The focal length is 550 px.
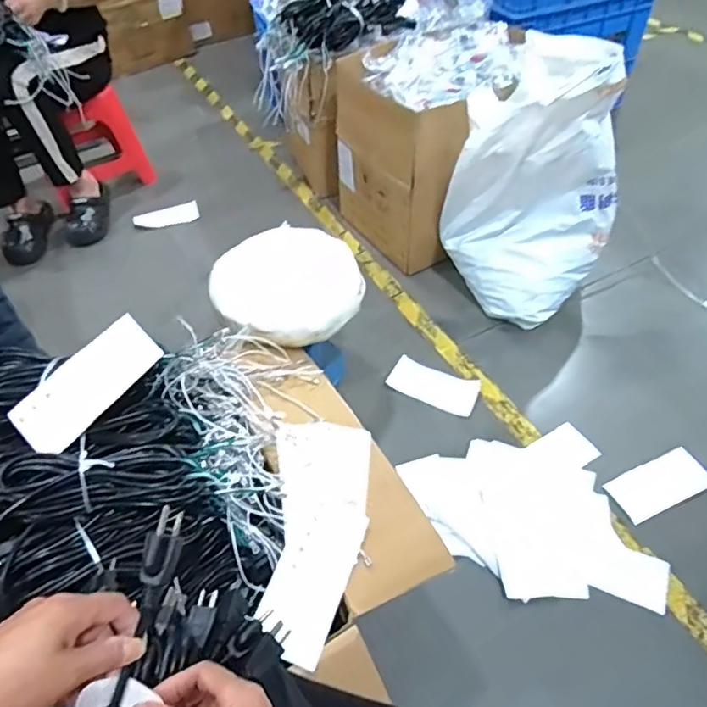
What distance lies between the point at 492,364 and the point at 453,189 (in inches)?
15.97

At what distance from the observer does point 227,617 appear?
0.51 m

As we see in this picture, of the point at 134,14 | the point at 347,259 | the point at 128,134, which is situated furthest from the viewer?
the point at 134,14

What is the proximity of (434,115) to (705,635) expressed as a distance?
1.08 metres

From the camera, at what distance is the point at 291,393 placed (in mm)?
950

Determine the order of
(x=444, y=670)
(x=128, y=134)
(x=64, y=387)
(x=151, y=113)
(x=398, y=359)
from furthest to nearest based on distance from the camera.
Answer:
(x=151, y=113) → (x=128, y=134) → (x=398, y=359) → (x=444, y=670) → (x=64, y=387)

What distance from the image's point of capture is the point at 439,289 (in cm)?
150.9

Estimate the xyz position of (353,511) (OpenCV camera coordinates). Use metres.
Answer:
(-0.001, 0.216, 0.757)

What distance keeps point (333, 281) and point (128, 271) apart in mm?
863

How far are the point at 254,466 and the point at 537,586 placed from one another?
51.5cm

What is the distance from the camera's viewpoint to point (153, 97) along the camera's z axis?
2.20 m

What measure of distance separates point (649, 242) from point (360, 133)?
835 millimetres

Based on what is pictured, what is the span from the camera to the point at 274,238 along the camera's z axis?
113.7 centimetres

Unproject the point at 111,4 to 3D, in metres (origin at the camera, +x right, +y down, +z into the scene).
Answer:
(-1.009, -1.455, 2.312)

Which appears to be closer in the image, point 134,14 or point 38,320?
point 38,320

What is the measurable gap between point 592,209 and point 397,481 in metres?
0.81

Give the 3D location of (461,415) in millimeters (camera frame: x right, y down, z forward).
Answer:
(226, 130, 1159)

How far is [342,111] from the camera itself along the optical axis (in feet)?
4.81

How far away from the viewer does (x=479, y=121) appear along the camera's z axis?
108.4 cm

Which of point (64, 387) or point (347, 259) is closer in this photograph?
point (64, 387)

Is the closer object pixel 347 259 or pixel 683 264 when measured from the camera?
pixel 347 259

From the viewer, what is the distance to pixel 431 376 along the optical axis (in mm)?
1239

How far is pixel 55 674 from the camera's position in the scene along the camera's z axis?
32.8cm
